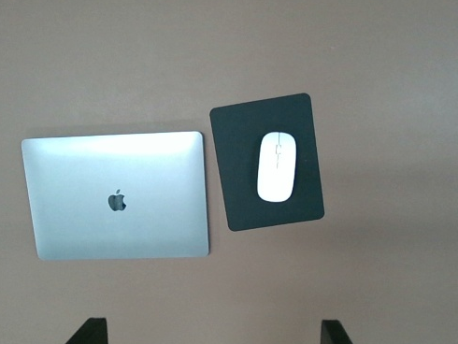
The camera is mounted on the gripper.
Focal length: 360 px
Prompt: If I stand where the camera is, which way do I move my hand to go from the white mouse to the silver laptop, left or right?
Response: Left

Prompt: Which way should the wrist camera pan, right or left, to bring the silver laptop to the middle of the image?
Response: Left

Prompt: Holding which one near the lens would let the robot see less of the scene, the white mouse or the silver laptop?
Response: The silver laptop

